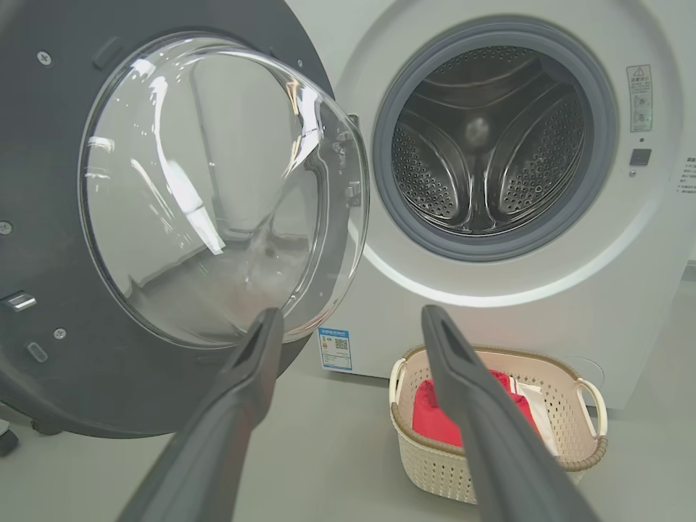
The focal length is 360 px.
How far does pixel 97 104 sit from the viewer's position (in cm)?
22.6

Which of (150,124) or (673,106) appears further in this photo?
(673,106)

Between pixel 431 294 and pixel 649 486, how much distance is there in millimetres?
468

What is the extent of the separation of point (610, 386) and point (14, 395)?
0.823 m

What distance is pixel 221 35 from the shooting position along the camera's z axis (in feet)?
0.925

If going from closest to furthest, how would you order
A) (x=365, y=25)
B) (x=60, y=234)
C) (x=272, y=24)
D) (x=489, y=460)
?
1. (x=489, y=460)
2. (x=60, y=234)
3. (x=272, y=24)
4. (x=365, y=25)

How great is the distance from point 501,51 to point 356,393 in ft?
1.999

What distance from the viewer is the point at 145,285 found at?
255 millimetres

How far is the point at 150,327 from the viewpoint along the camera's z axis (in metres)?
0.275

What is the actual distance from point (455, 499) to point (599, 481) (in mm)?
253

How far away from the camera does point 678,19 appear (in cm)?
39.6

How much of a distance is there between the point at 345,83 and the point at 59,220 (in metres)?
0.444

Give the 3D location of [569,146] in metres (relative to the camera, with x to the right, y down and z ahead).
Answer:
(0.321, -0.167, 0.508)

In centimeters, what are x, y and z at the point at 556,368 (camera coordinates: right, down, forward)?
(34.0, 17.6, 55.9)

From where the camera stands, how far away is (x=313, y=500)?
1.600ft

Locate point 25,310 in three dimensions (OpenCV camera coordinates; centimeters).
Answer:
(-19.7, 3.0, 20.6)

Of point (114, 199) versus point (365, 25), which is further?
point (365, 25)

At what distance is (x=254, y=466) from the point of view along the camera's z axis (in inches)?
20.60

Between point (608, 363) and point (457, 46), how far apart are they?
581mm

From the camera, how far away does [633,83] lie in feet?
1.471

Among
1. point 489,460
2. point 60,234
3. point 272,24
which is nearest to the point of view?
point 489,460

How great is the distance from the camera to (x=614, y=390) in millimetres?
625

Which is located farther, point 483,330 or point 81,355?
point 483,330
